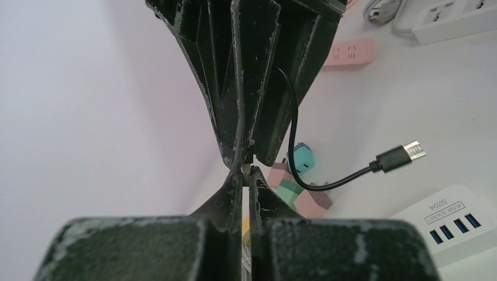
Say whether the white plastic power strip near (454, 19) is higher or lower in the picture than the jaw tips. higher
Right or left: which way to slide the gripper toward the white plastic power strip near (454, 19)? right
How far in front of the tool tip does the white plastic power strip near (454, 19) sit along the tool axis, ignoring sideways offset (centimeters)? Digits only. 26
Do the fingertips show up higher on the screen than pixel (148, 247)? yes
